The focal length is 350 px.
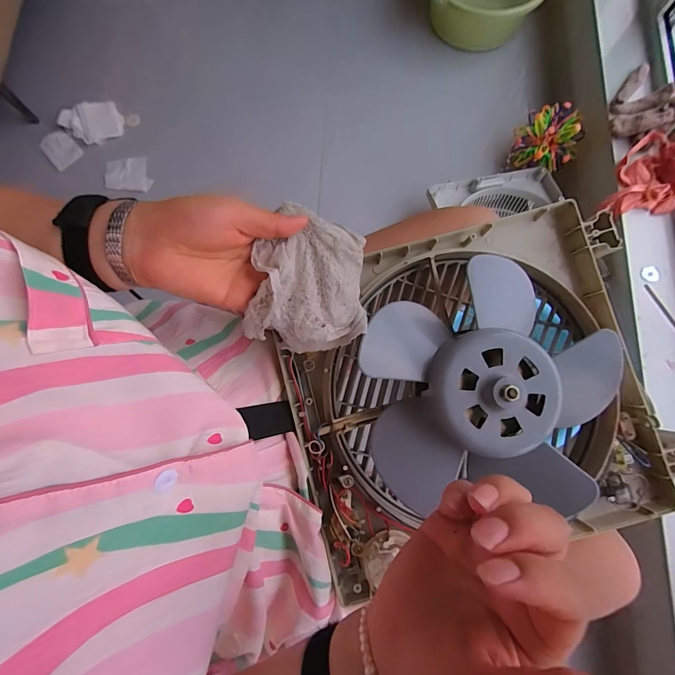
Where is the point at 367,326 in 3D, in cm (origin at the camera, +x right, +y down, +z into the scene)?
(2.6, -0.9, 30.6)

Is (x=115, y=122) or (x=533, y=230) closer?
(x=533, y=230)

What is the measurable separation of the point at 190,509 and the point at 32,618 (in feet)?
0.265

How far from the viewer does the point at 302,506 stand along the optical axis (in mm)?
315

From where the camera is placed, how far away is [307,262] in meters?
0.286

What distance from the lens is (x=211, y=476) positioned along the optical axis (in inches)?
9.29

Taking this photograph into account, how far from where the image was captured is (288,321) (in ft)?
0.929

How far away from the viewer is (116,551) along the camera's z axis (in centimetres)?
18.9

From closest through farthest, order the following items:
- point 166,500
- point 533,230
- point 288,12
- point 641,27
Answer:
point 166,500, point 533,230, point 641,27, point 288,12

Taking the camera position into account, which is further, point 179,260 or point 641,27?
point 641,27

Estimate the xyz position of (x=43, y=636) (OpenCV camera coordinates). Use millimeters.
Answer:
(-134, 137, 159)

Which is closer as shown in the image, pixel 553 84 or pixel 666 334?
pixel 666 334

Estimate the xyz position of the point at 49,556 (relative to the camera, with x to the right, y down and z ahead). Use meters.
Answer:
(-0.139, 0.106, 0.168)

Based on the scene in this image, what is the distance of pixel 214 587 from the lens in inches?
8.52

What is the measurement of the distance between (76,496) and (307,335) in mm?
176

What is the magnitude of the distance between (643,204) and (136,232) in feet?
3.296

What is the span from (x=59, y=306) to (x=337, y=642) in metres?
0.269

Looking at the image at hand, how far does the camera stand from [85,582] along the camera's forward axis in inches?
6.94

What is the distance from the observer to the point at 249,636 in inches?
11.45

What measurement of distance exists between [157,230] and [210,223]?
3.6 centimetres

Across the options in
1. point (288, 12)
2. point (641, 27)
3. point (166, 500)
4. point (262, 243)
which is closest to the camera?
point (166, 500)

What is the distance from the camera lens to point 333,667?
20.9 cm

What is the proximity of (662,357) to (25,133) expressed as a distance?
6.009ft
